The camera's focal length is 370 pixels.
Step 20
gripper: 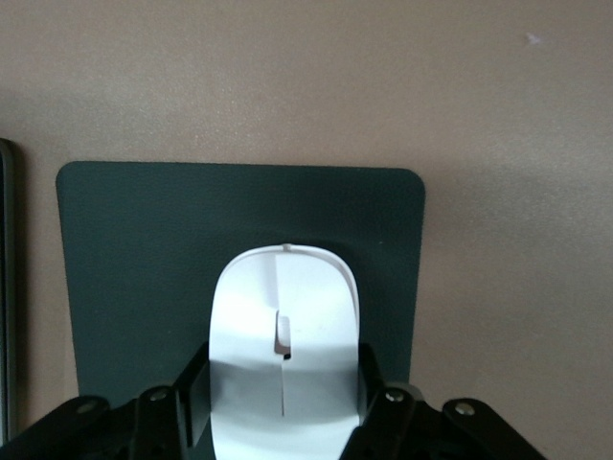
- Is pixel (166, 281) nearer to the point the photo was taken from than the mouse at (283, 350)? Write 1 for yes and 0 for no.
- 0
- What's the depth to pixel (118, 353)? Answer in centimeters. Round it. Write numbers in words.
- seventeen centimetres
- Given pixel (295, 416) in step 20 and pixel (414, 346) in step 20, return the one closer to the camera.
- pixel (295, 416) in step 20
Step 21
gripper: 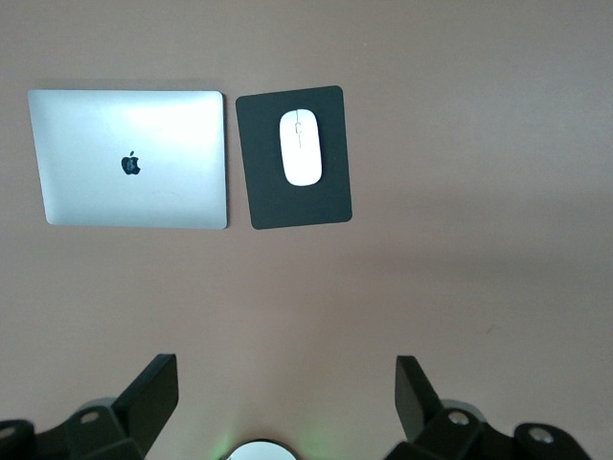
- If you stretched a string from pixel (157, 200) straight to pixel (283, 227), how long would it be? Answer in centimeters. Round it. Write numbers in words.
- twenty-one centimetres
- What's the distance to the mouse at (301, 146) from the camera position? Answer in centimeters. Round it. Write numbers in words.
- fifty-six centimetres
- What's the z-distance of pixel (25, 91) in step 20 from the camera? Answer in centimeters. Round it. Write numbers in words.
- fifteen centimetres
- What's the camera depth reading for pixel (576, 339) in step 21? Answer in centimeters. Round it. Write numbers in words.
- sixty-three centimetres
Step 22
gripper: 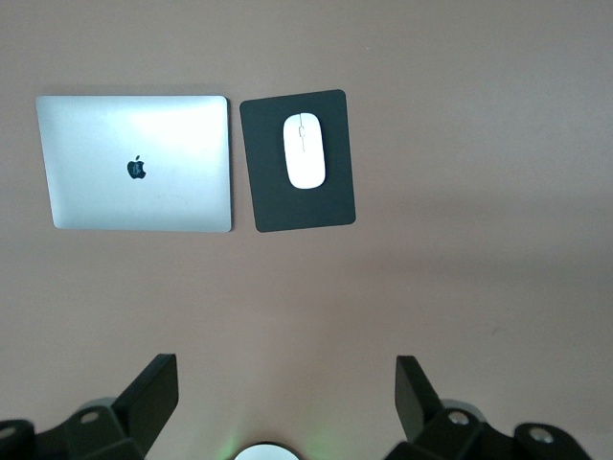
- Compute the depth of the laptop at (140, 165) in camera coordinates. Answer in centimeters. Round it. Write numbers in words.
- fifty-nine centimetres
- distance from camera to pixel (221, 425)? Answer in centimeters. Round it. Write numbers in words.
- sixty-nine centimetres
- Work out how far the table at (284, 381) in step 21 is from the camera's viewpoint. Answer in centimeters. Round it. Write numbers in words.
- sixty-six centimetres
